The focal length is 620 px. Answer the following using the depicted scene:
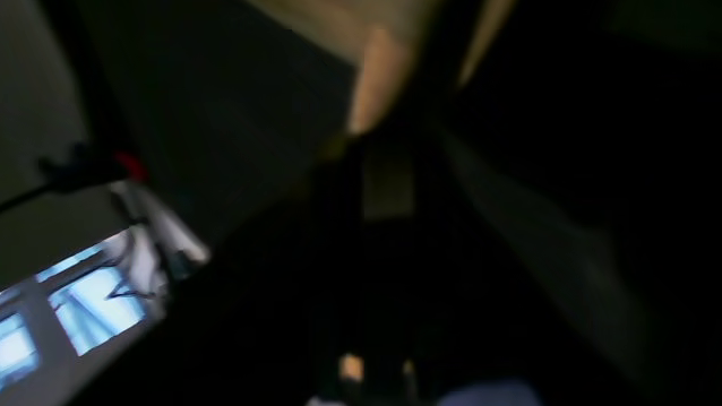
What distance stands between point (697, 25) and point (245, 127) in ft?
0.864

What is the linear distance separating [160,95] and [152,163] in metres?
0.161

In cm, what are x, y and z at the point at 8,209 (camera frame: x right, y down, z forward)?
(-43.1, 0.9, 76.2)

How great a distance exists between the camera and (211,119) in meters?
0.392

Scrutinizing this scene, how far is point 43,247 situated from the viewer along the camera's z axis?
82.5 cm

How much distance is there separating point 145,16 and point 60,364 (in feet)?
7.383

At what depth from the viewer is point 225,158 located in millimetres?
405

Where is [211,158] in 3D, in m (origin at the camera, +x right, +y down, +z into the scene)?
(-0.105, -0.030, 0.435)

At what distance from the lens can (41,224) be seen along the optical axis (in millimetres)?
810

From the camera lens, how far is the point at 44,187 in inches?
28.71

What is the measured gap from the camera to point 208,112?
389mm

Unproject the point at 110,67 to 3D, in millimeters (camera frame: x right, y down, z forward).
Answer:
(-229, -124, 573)

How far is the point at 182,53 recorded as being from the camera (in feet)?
1.229

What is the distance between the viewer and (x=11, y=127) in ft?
2.444

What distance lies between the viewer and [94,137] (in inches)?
28.58
